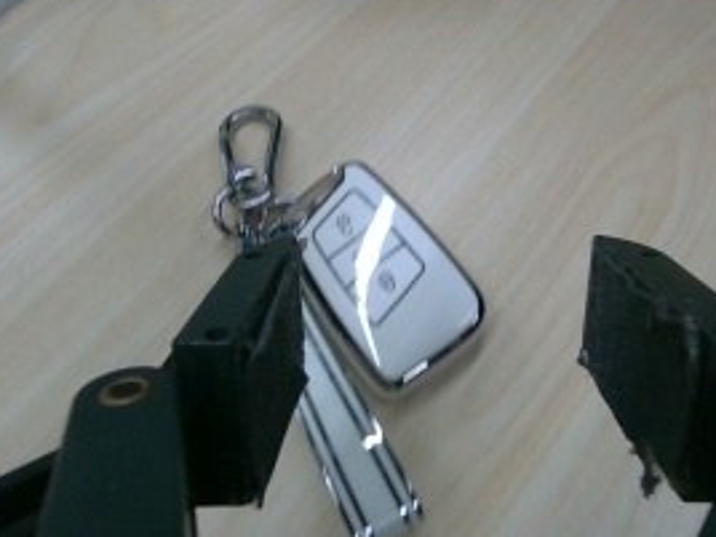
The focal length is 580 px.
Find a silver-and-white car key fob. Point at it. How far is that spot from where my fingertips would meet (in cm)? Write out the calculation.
Where the fingertips would meet: pixel (450, 276), depth ≈ 11.4 cm
Silver-and-white car key fob: pixel (399, 297), depth ≈ 15.9 cm
Ahead = object depth − fingertip depth = 15.9 − 11.4 = 4.5 cm
Right of the fingertips ≈ -1.0 cm
Down from the fingertips ≈ 0.9 cm
Total distance = √(ahead² + right² + down²) = √(4.5² + (-1.0)² + 0.9²) = 4.7 cm
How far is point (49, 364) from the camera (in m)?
0.164
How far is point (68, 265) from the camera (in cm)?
17.8
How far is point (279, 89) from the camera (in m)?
0.213
